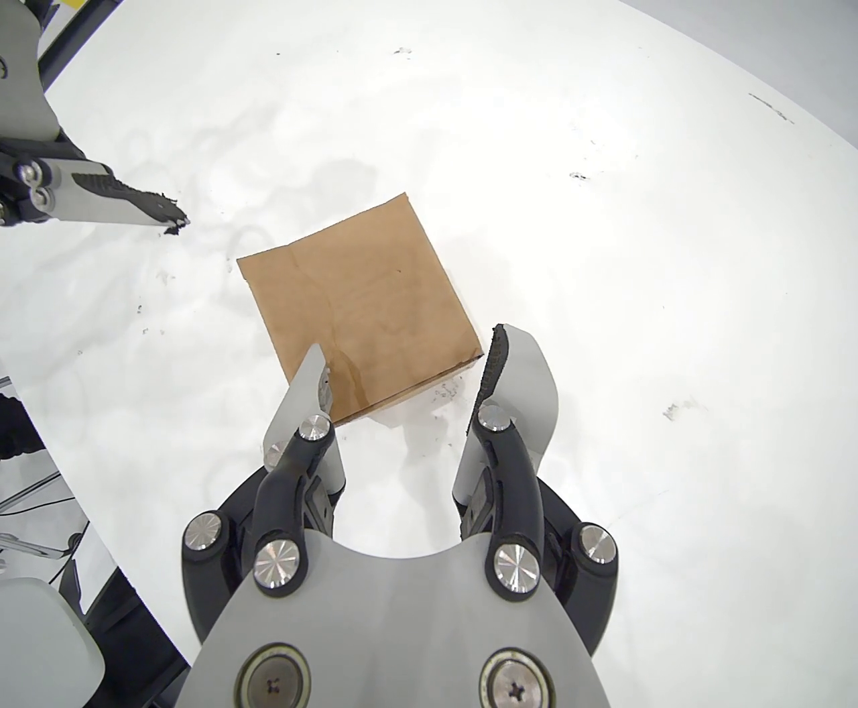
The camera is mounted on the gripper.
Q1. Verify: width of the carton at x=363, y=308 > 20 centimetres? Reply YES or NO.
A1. NO.

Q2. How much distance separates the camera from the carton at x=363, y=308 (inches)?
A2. 5.1 inches.

